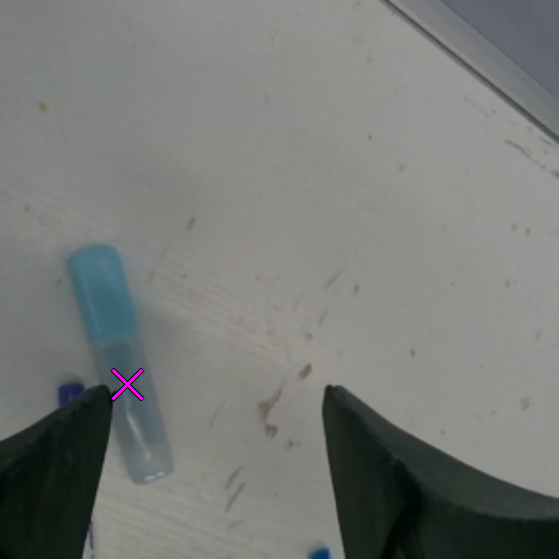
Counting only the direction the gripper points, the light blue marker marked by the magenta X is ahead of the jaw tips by 5.8 centimetres.
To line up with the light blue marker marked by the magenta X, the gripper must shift left.
